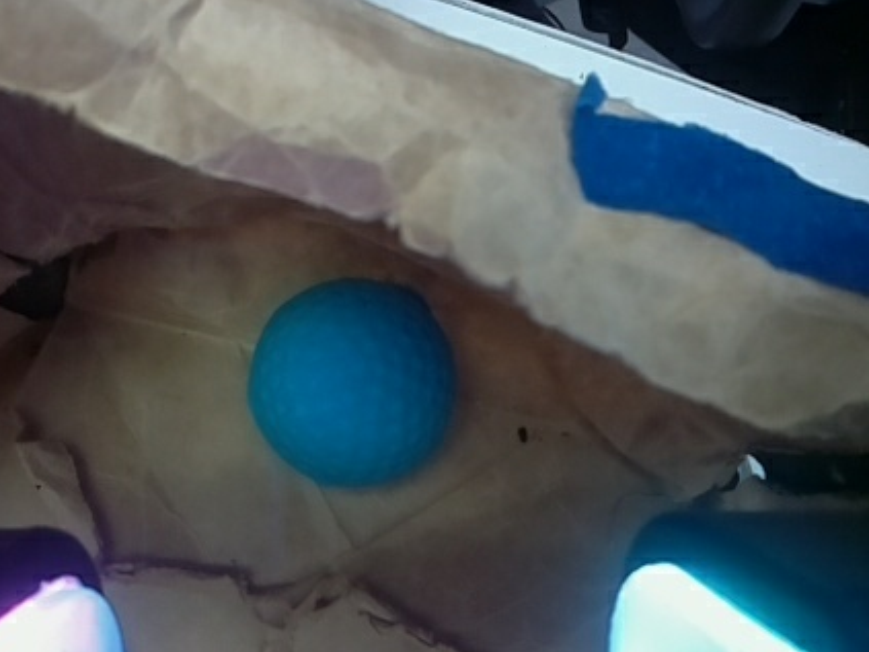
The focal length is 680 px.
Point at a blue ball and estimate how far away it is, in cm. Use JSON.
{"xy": [352, 383], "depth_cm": 12.2}
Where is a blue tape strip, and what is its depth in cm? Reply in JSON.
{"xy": [771, 202], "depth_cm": 5.5}
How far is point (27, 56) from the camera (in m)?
0.045
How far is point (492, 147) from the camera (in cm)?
4.9
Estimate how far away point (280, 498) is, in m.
0.143
